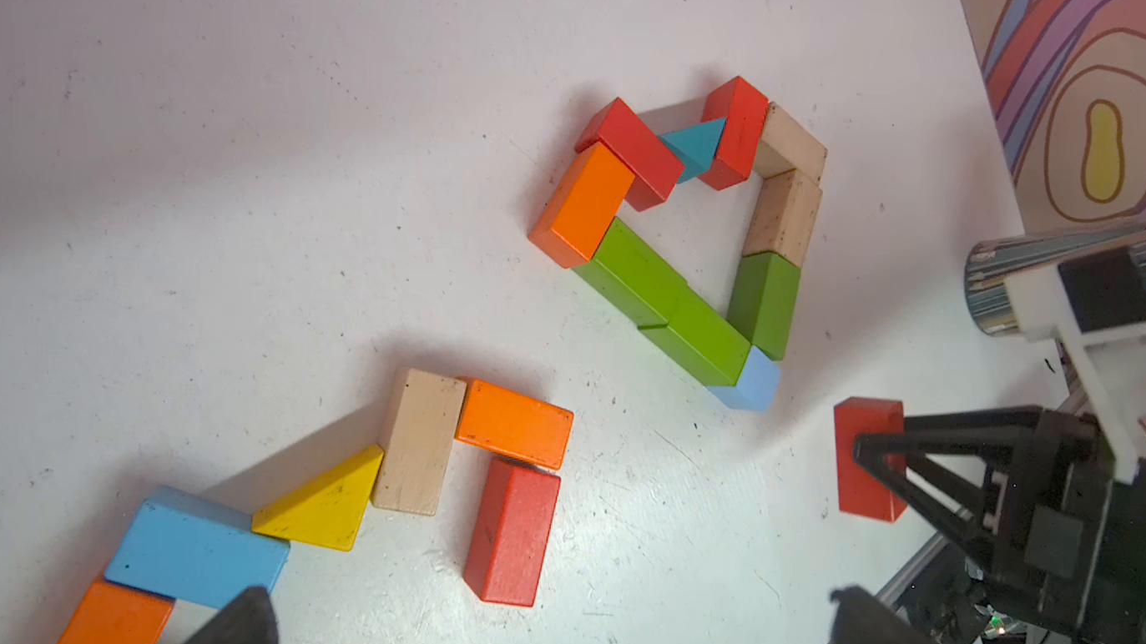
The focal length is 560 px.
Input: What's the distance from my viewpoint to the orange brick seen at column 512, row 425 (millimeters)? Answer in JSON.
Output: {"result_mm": 280}
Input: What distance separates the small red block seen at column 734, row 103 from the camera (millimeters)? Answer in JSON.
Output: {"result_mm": 365}
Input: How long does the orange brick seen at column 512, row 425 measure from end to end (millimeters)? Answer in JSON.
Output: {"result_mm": 57}
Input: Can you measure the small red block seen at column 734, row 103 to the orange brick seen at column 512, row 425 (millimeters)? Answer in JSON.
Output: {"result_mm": 243}
